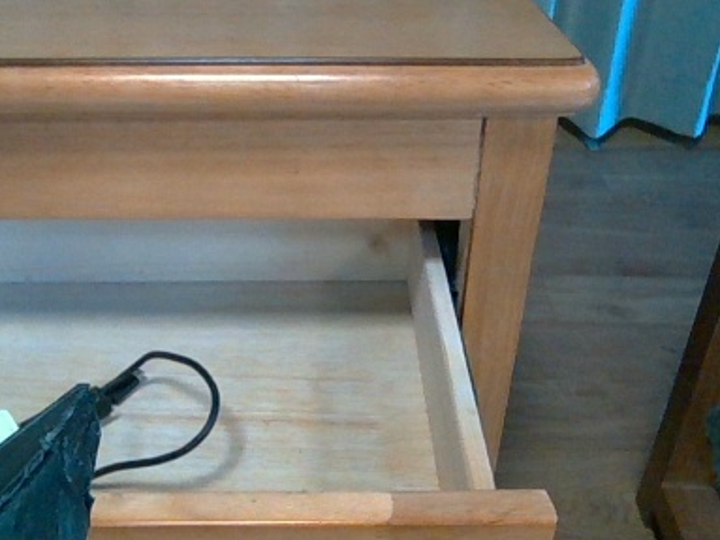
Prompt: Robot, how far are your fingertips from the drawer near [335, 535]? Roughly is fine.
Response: About 17 centimetres straight-line.

